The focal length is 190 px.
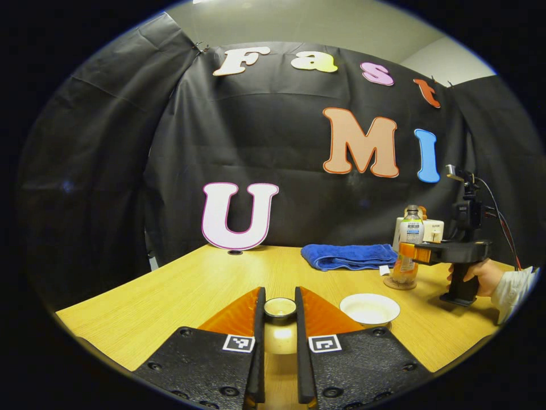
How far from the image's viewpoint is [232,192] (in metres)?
0.732

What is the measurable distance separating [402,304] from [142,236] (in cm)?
85.3

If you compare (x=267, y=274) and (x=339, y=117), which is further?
(x=339, y=117)

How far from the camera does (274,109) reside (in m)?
0.691

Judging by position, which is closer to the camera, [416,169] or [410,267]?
[410,267]

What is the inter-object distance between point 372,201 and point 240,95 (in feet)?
2.623

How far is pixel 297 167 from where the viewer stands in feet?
2.293

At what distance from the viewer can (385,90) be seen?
0.635 meters

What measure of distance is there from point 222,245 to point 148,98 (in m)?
0.773

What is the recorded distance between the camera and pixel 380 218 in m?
0.667

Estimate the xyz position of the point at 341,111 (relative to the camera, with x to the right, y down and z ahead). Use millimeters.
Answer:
(286, -454, 641)

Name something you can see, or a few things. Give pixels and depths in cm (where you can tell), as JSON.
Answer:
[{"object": "teacup lid", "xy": [280, 308], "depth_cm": 11.3}, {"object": "wooden table", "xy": [191, 290], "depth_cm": 28.8}, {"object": "coaster", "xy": [398, 286], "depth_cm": 29.5}, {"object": "bottle", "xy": [411, 232], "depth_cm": 29.5}, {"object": "white teacup", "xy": [370, 309]}]

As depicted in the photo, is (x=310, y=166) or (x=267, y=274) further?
(x=310, y=166)

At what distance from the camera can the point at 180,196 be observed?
657mm

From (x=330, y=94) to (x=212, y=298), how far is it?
3.011 feet

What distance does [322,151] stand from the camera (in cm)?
67.0

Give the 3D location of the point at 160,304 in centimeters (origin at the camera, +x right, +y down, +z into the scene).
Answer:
(-18.6, 18.1, 21.3)

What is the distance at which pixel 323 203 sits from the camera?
693 mm
